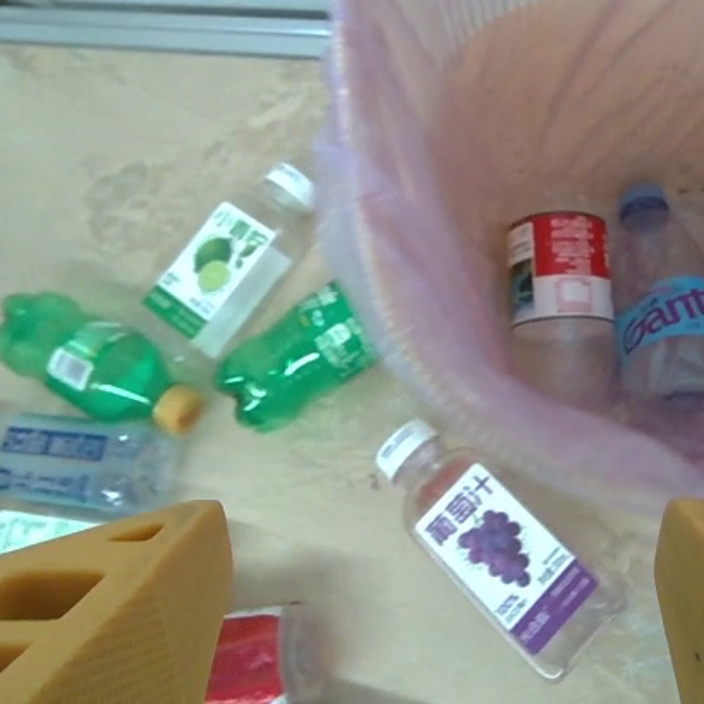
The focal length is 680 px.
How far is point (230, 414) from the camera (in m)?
0.47
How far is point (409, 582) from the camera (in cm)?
41.4
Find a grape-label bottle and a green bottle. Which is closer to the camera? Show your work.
Grape-label bottle: pixel (524, 579), depth ≈ 36.6 cm
Green bottle: pixel (93, 361), depth ≈ 43.3 cm
Comparison: 36.6 < 43.3
Answer: grape-label bottle
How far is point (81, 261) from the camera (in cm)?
53.7
